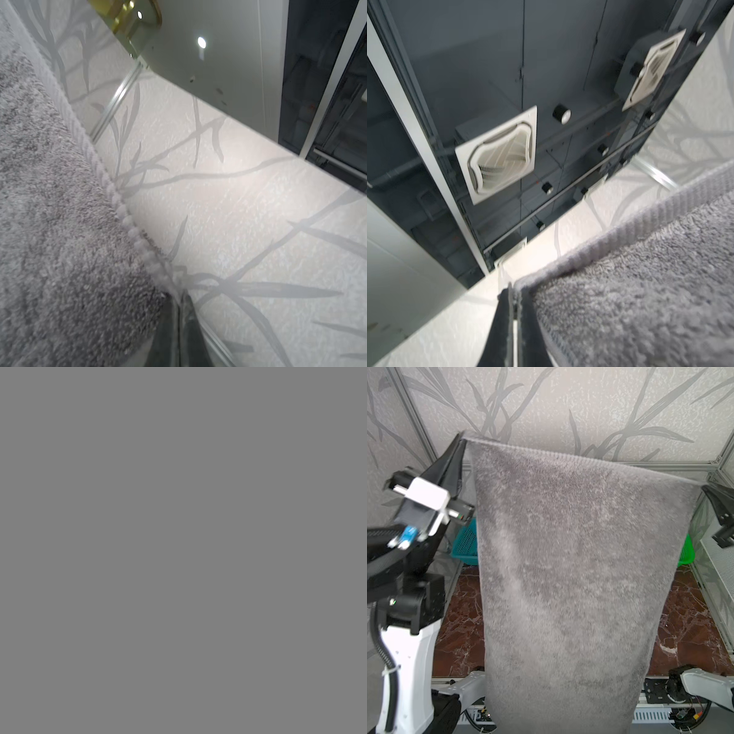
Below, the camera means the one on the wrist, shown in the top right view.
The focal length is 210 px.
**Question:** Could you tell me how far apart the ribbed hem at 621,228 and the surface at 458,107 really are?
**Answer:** My estimate is 8.2 feet.

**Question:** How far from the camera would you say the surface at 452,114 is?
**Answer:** The camera is 7.3 feet from the surface at 452,114.

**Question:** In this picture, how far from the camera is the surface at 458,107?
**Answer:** 7.3 feet, roughly.

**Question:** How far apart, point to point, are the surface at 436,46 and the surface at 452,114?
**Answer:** About 2.2 feet, straight-line.

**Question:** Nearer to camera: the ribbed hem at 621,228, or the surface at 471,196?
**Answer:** The nearer one is the ribbed hem at 621,228.

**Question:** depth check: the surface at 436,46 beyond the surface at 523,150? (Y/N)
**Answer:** N

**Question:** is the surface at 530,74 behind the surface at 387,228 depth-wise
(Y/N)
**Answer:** Y

